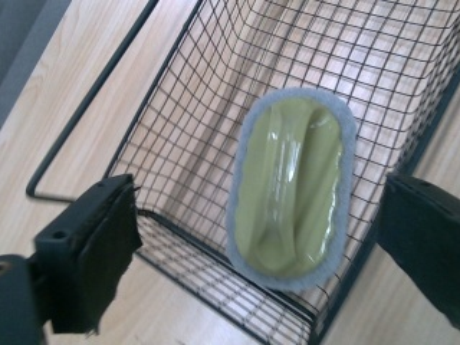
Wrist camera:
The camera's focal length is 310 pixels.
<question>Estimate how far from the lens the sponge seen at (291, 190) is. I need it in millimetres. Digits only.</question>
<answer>186</answer>
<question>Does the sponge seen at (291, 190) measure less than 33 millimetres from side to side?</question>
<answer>no</answer>
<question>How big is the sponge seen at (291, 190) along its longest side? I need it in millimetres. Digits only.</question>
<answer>135</answer>
